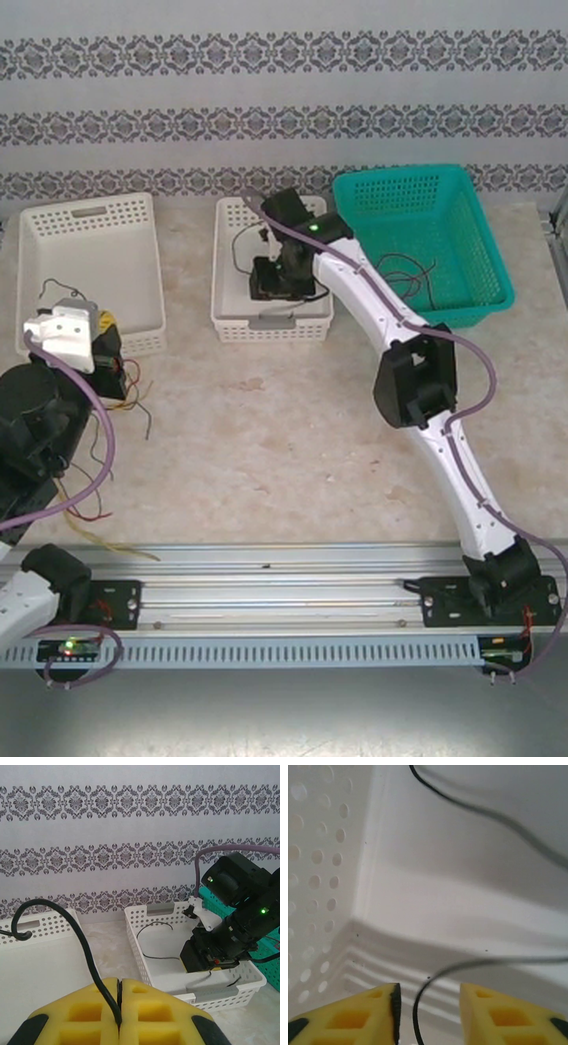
How far into the scene is the spot at pixel (154, 951), counting from the camera, in m? Tell me briefly.
Answer:
Estimated at 0.589 meters.
Find the real distance, not the image one, between the spot at pixel (42, 957) and the spot at pixel (154, 951). Report lengths in m. Tell me briefly.
Answer:
Around 0.279 meters.
What's the depth of the spot at pixel (238, 819) in this frame, in m? Tell me briefly.
Answer:
Looks like 0.642 meters.
Say the depth of the spot at pixel (150, 1025). Report lengths in m. Tell me briefly.
Answer:
Approximately 0.061 meters.
how far the spot at pixel (40, 826) from the spot at pixel (150, 1025)
Report lengths in m. Tell me briefly.
Answer:
Roughly 0.553 meters in a straight line.
